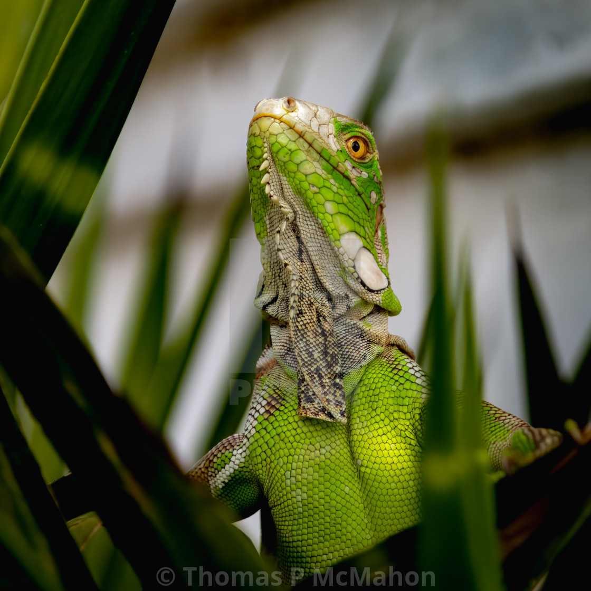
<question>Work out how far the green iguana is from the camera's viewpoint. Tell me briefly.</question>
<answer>It's about 8.1 inches away.</answer>
